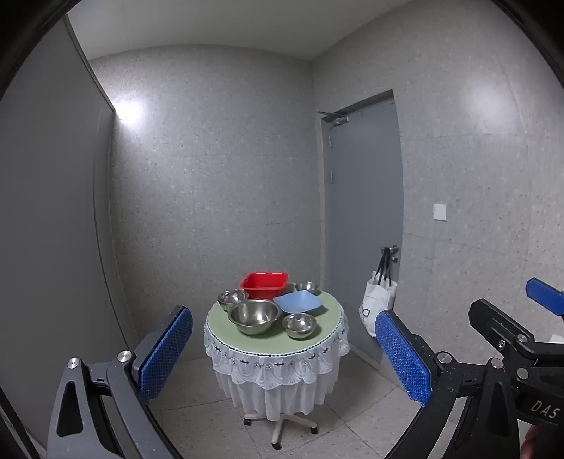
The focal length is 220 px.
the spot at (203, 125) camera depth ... 62.3 in
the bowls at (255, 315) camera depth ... 36.6 in
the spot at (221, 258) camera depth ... 72.1 in
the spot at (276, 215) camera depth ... 76.3 in
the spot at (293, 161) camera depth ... 75.3 in
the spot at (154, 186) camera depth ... 60.9 in
